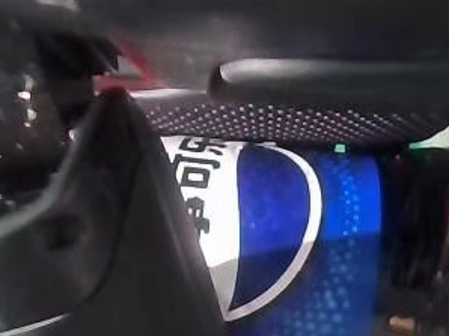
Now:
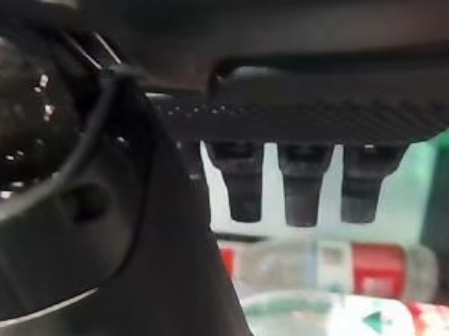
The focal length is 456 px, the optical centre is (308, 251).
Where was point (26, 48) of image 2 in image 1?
on the gripper
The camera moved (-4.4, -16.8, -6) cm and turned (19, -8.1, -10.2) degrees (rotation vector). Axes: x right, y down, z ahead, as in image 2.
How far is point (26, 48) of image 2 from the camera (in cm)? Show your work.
Same point in image 1: it moves with the camera, so can't triangulate
Depth by eye: about 4.1 cm
